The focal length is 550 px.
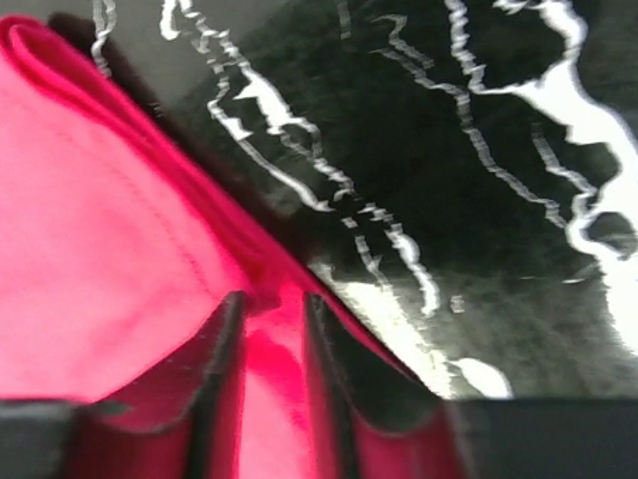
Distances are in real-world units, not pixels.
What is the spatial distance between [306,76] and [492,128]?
0.05 m

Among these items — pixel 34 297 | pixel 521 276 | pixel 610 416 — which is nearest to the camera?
pixel 610 416

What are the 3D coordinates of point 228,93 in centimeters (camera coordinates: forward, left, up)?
(14.9, 2.5, 4.0)

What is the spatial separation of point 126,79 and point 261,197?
5.3cm

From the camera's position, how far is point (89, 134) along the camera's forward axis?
15.6cm

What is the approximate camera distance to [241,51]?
0.14 metres

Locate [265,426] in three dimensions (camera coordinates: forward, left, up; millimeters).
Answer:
(188, 19, -64)

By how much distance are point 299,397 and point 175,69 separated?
108 mm

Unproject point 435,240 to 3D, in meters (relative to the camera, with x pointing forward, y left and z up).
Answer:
(0.147, -0.030, 0.000)

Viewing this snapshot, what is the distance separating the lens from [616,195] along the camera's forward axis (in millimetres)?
129

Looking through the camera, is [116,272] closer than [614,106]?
No

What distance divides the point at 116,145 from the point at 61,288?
0.07m

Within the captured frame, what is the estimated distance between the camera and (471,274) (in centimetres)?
14.8

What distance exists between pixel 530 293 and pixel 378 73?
6.8cm

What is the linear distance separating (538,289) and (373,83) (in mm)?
66

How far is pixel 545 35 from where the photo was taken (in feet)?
0.40

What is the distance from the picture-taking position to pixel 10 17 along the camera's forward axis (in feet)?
0.49

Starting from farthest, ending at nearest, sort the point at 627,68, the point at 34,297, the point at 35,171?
1. the point at 34,297
2. the point at 35,171
3. the point at 627,68

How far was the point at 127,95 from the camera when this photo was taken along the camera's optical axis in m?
0.16

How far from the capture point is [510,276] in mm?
144

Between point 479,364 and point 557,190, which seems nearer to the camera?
point 557,190

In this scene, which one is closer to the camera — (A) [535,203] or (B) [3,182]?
(A) [535,203]

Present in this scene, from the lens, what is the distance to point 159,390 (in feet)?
0.27
